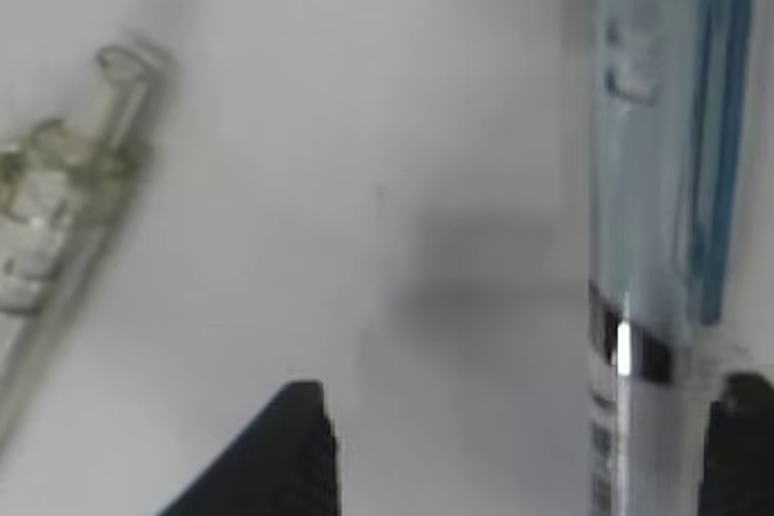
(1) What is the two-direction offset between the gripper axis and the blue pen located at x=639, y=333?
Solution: right by 14 mm and up by 8 mm
